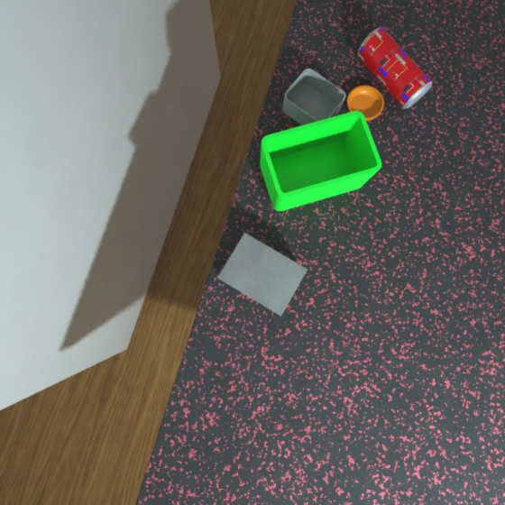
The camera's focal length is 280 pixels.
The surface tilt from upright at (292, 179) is 90 degrees.
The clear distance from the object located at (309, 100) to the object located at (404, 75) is 8 cm.
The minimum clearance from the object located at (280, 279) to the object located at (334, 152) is 7 cm.
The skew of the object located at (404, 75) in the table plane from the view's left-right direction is 53 degrees.
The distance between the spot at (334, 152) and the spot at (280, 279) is 25 cm.
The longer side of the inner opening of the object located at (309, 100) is 8 cm.
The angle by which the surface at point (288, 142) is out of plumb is 0 degrees.
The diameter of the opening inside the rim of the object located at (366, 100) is 6 cm.
